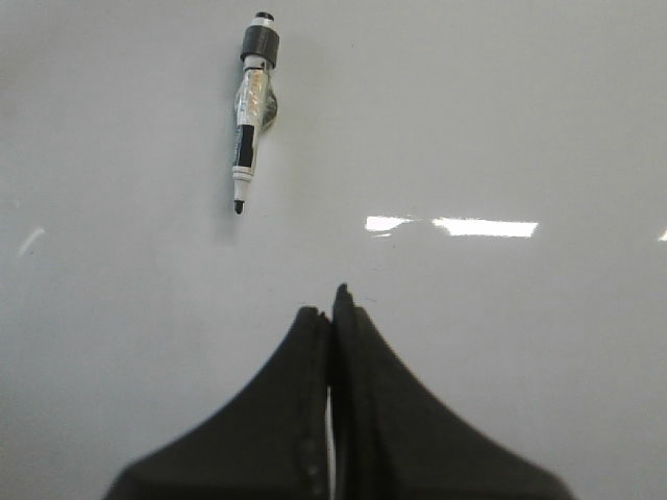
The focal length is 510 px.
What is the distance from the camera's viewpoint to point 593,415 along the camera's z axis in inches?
13.70

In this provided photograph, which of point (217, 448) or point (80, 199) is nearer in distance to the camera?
point (217, 448)

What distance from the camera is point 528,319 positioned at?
0.35 meters

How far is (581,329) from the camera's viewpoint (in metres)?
0.35

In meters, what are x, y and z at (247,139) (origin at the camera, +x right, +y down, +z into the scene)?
(-0.058, -0.058, 0.339)

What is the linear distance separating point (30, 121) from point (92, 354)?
0.17 meters

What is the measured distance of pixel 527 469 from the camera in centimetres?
6.1

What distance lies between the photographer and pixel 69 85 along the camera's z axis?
370 mm

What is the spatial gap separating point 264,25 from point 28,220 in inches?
8.34

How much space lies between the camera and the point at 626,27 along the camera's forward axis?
379mm

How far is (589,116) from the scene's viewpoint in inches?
14.62

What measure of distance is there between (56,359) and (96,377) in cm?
3.0

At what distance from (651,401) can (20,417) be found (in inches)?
16.86

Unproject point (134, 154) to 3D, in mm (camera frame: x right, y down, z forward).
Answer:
(-142, -51, 365)

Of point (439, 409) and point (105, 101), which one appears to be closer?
point (439, 409)

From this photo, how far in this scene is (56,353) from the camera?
0.35 metres

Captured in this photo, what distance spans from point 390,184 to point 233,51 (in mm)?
150

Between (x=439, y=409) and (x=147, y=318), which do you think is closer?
(x=439, y=409)

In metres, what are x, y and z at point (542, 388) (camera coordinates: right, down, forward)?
(0.141, 0.110, 0.350)

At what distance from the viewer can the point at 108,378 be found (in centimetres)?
35.1

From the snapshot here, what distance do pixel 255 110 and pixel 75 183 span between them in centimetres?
13.9
